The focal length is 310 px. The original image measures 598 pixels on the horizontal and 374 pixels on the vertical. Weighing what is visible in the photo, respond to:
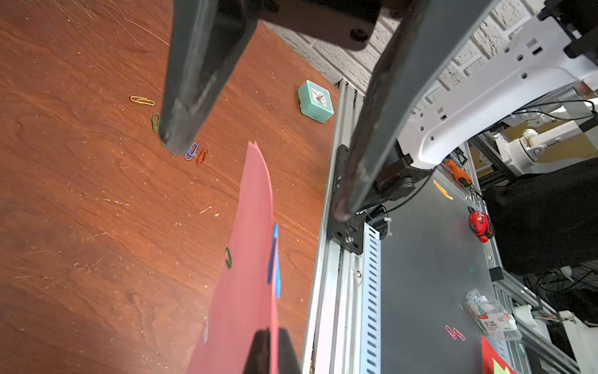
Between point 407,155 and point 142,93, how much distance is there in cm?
35.5

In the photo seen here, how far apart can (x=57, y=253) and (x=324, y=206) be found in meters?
0.348

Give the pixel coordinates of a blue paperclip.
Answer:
(274, 260)

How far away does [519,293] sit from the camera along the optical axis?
793mm

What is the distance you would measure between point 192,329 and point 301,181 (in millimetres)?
254

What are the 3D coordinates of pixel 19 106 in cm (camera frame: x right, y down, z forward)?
(-27.1, -7.3, 27.4)

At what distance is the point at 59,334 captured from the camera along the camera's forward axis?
0.240m

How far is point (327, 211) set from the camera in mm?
501

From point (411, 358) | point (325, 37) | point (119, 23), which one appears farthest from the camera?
point (411, 358)

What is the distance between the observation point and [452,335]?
22.76 inches

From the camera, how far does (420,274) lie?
0.592 m

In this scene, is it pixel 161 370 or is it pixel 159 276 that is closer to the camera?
pixel 161 370

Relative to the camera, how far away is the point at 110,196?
30.1cm

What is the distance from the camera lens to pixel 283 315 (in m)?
0.380

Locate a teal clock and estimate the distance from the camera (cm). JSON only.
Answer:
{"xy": [315, 101], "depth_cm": 55.7}

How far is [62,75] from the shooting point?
12.25 inches

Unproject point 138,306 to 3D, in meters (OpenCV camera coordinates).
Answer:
(-0.148, 0.102, 0.283)

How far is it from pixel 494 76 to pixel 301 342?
35.6 cm

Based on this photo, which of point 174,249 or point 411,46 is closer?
point 411,46

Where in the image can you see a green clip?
(228, 257)
